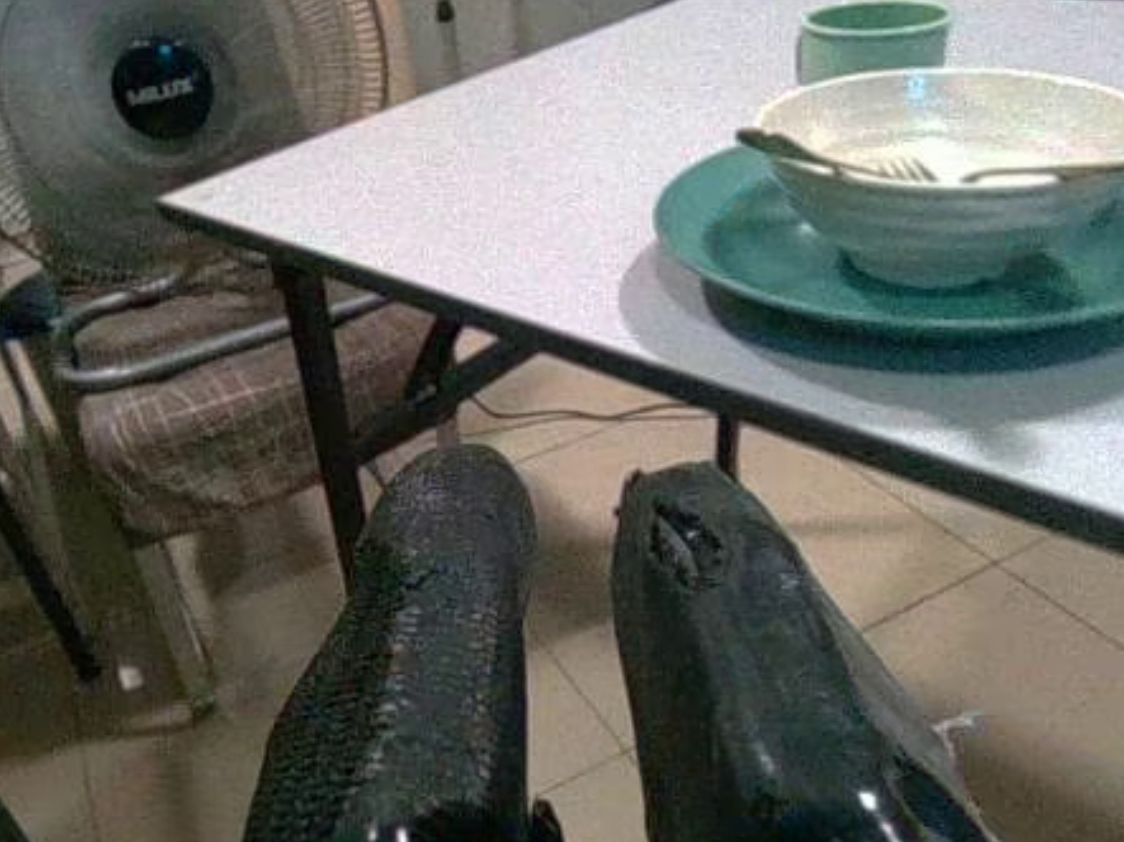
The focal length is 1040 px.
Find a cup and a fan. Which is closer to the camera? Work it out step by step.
Cup: at (863, 36), depth ≈ 53.2 cm
Fan: at (135, 16), depth ≈ 95.7 cm
Compare the depths: 53.2 < 95.7
Closer to the camera: cup
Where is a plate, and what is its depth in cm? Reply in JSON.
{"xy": [726, 221], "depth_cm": 48.9}
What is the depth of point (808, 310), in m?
0.401
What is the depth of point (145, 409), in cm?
100.5
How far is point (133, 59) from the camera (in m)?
0.961
